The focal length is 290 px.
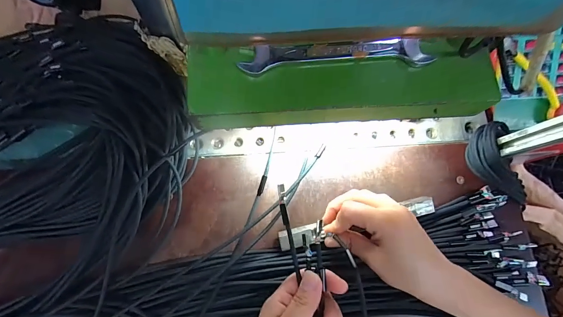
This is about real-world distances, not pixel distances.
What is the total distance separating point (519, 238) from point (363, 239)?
0.20 m

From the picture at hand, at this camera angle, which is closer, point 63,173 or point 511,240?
point 63,173

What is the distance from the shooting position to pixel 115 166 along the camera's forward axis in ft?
0.94

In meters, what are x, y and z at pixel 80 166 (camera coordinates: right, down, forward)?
(-0.206, 0.009, 0.293)

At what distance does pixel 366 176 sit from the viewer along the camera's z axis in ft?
1.14

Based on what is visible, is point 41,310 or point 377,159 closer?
point 41,310

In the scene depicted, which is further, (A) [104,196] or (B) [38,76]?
(B) [38,76]

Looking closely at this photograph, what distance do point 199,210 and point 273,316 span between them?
146 mm

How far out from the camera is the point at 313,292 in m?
0.24

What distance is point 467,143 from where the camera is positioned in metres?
0.36

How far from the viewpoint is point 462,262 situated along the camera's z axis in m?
0.32

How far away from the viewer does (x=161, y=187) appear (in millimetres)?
308

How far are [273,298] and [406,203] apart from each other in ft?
0.60

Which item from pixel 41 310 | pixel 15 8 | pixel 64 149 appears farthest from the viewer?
pixel 15 8

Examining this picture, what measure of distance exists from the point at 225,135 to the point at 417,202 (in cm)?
23.8

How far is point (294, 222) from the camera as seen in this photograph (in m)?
0.33

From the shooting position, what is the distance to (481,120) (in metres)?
0.38

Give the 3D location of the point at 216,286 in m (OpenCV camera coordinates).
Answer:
(-0.065, 0.127, 0.284)

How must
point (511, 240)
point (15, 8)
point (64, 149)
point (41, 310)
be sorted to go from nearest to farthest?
point (41, 310) < point (64, 149) < point (511, 240) < point (15, 8)

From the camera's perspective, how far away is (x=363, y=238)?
10.91 inches

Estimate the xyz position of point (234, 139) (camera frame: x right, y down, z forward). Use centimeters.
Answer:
(-5.8, -2.4, 35.1)

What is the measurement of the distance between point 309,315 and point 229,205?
0.15m

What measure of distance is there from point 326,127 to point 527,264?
276 millimetres
